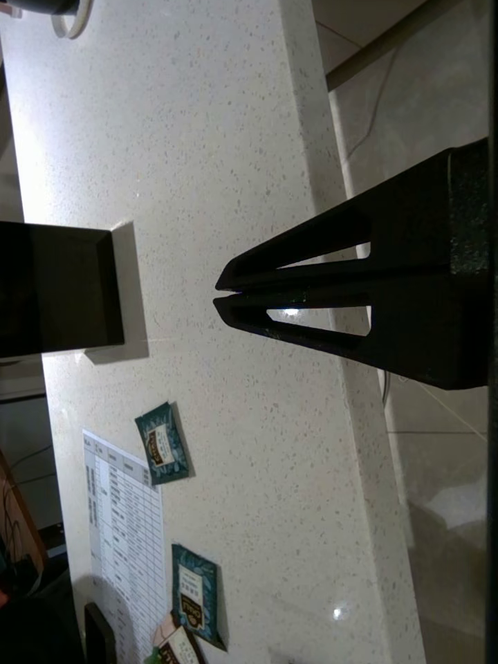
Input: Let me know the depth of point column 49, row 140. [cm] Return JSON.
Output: {"answer_cm": 63.0}
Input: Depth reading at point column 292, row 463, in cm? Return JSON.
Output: {"answer_cm": 32.9}
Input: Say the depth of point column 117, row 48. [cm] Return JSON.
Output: {"answer_cm": 47.1}
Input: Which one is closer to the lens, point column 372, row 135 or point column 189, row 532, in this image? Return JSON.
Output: {"answer": "point column 189, row 532"}
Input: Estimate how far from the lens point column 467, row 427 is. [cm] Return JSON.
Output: {"answer_cm": 108.6}
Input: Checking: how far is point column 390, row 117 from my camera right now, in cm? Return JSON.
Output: {"answer_cm": 120.5}
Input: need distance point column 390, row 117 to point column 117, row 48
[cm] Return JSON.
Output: {"answer_cm": 94.0}
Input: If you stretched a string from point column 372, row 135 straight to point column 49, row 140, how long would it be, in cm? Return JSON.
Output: {"answer_cm": 92.0}
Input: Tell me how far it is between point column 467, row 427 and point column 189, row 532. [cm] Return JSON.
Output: {"answer_cm": 87.4}
